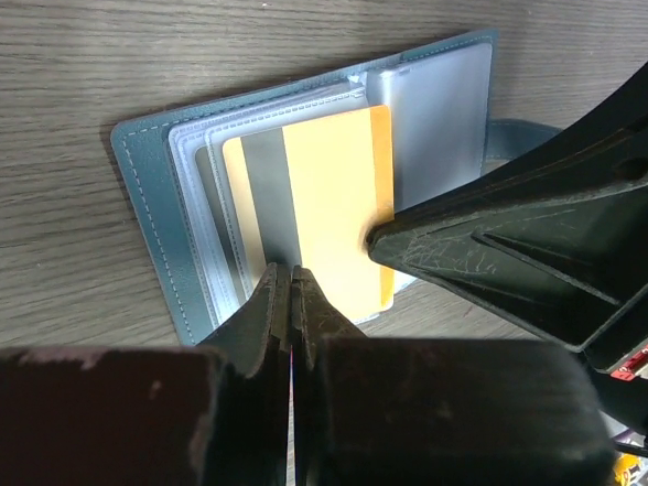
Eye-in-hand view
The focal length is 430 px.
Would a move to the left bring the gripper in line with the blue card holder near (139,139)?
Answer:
Yes
